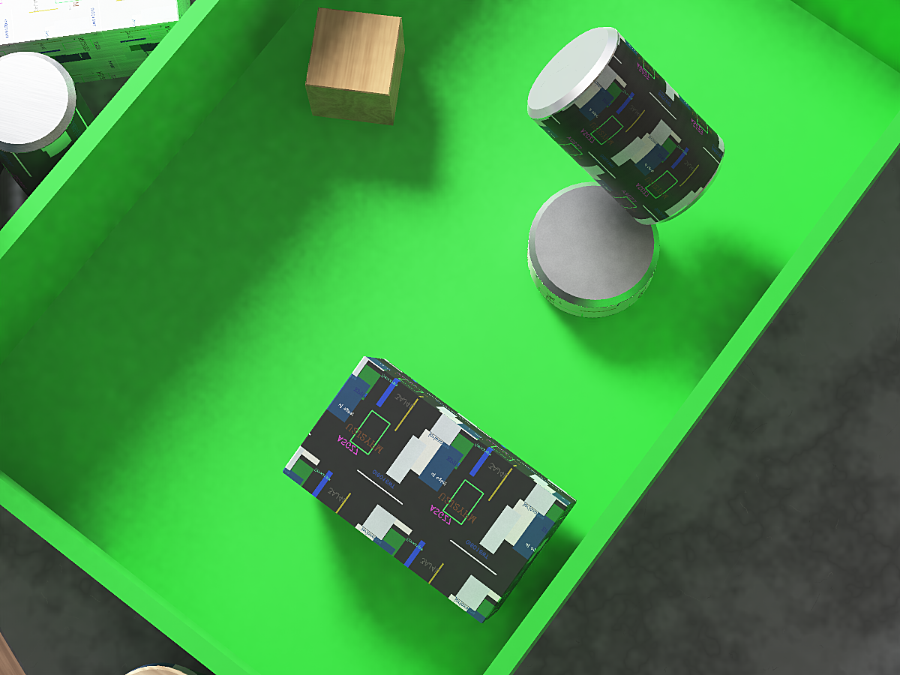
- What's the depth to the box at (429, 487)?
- Roughly 41.5 inches.
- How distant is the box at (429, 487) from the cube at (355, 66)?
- 11.2 inches or so.
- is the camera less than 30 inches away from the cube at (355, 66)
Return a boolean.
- false
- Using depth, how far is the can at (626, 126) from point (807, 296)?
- Roughly 7.7 inches in a straight line.
